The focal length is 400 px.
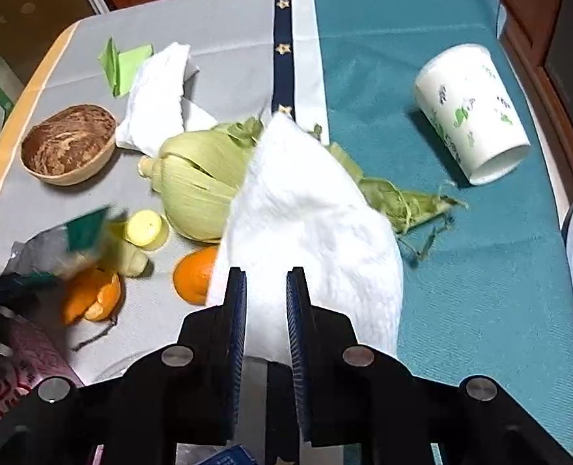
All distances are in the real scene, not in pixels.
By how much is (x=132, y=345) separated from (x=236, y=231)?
0.415ft

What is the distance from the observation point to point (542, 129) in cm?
82.2

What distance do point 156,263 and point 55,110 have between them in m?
0.26

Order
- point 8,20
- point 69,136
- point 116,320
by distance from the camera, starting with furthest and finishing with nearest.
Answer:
1. point 8,20
2. point 69,136
3. point 116,320

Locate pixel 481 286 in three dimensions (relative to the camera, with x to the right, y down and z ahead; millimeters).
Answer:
(129, 39, 242)

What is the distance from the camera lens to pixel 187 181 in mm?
249

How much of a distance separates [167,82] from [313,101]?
0.13 m

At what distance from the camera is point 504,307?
0.762 feet

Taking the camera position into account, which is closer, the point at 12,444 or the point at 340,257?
the point at 12,444

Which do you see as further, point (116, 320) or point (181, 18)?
point (181, 18)

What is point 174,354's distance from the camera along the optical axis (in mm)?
79

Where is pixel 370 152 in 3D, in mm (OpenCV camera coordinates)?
(65, -61, 300)

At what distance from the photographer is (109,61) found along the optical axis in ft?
1.23

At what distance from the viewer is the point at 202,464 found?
0.17m

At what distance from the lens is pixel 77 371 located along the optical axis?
10.17 inches

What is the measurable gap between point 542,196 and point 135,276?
313 mm

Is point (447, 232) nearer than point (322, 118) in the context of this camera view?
Yes

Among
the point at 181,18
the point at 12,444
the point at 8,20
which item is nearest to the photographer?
the point at 12,444

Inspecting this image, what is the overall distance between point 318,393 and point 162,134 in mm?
277

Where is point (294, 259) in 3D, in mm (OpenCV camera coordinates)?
(4, 14, 206)

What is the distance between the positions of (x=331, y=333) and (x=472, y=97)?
8.56 inches

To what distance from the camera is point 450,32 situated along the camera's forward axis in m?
0.34

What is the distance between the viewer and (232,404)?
75 millimetres
